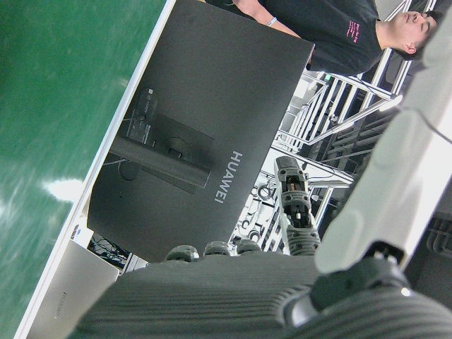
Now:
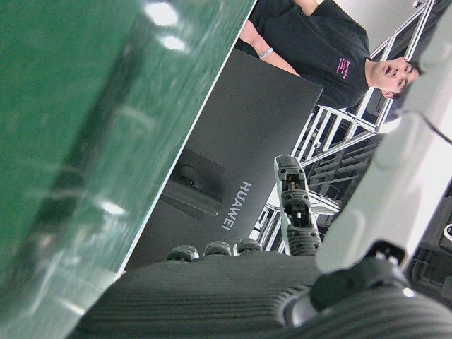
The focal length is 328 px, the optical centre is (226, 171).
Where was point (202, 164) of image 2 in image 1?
[190, 135]
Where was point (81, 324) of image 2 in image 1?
on the gripper
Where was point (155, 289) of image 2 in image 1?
on the gripper
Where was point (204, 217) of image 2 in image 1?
[196, 190]
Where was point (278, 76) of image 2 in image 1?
[265, 34]
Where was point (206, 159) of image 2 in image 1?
[194, 130]
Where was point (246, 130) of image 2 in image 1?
[234, 96]
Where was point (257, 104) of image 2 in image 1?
[244, 67]
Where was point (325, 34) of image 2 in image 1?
out of view
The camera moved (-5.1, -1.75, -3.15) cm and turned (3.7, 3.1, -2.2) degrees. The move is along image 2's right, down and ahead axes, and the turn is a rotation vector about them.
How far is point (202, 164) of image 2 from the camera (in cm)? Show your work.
Match in image 1: (190, 135)
Lens distortion: small
With the camera's turn undone = (190, 135) rotated by (-3.7, -3.1, 2.2) degrees = (173, 154)
Disparity in x = 173 - 202 = -29 px
Pixels from centre = 173 - 226 = -53 px
Depth = (focal length · move right - pixels from centre · move ahead) / disparity = (328 · (-5.1) - (-53) · (-3.15)) / (-29) = (-1672.8 - 166.95) / (-29) = -1839.75 / (-29) = 63.4 cm
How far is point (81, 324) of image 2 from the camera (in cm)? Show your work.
Match in image 1: it moves with the camera, so can't triangulate
Depth by eye ≈ 7.4 cm
